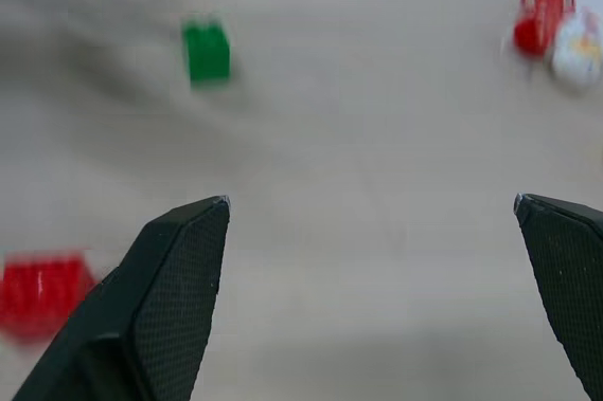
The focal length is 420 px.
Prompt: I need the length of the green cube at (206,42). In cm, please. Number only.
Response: 4.4

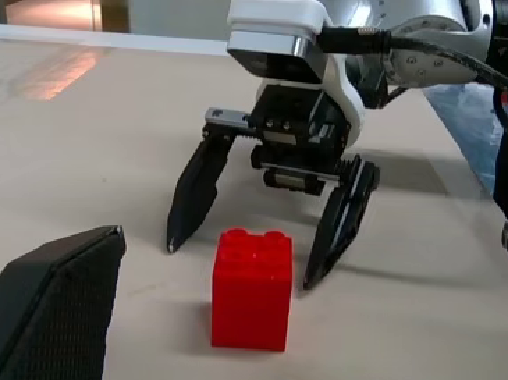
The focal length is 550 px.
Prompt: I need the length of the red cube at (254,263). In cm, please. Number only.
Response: 4.6

